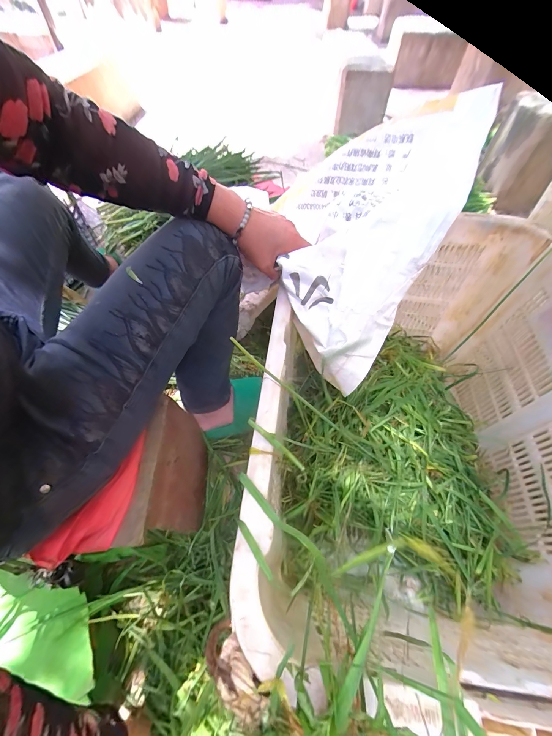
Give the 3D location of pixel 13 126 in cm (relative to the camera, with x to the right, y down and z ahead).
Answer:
(-20.9, -19.2, 22.7)

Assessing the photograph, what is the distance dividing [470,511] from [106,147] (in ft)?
2.447

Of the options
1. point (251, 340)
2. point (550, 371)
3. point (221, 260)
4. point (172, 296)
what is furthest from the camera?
point (251, 340)

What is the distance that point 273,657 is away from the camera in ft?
0.688

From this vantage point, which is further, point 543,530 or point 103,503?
point 543,530

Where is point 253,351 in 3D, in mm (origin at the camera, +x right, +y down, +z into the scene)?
(-64, -47, 810)

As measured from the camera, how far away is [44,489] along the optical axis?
0.276m

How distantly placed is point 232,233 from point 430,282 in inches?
19.94

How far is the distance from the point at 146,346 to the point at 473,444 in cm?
66.1

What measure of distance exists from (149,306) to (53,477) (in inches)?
7.68

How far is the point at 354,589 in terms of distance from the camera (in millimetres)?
509

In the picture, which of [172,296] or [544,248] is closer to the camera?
[172,296]

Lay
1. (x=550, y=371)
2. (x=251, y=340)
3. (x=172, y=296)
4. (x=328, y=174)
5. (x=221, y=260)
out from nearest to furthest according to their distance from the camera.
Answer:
(x=172, y=296)
(x=221, y=260)
(x=328, y=174)
(x=550, y=371)
(x=251, y=340)

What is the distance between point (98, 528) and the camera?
363 mm

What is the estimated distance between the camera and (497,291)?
62.8cm

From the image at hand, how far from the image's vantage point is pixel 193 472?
1.806 ft

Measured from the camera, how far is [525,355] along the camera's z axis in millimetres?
529

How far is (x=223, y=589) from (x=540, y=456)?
0.568 metres

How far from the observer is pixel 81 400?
28.4cm

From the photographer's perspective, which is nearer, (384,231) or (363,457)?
(384,231)

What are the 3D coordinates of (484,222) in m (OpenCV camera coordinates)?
(0.397, -0.277, 0.542)

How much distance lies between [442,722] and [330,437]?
1.141ft

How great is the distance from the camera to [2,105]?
0.215 meters
